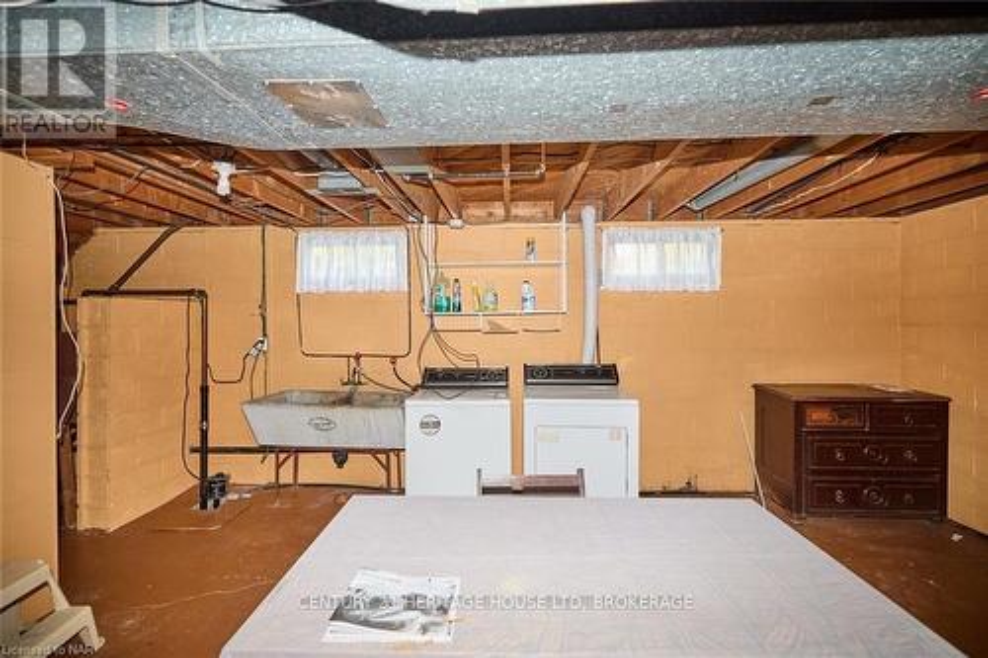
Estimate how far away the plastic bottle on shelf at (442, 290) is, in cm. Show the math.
Edges: (441, 272), (440, 313)
Real size ~ 33.4 cm
Size in pixels = sqrt((441 - 440)**2 + (313 - 272)**2) = 41 px
Focal length ~ 520 px
Depth = focal length * real size / size in pixels = 520 * 33.4 / 41 = 423.6 cm
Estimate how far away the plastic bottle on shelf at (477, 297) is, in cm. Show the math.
Edges: (476, 282), (478, 312)
Real size ~ 24.5 cm
Size in pixels = sqrt((478 - 476)**2 + (312 - 282)**2) = 30 px
Depth = focal length * real size / size in pixels = 520 * 24.5 / 30 = 424.7 cm
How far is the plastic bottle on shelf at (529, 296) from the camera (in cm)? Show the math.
Edges: (528, 279), (528, 312)
Real size ~ 26.5 cm
Size in pixels = 312 - 279 = 33 px
Depth = focal length * real size / size in pixels = 520 * 26.5 / 33 = 417.6 cm
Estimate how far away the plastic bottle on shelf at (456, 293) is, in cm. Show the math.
Edges: (456, 278), (456, 312)
Real size ~ 28.4 cm
Size in pixels = 312 - 278 = 34 px
Depth = focal length * real size / size in pixels = 520 * 28.4 / 34 = 434.4 cm
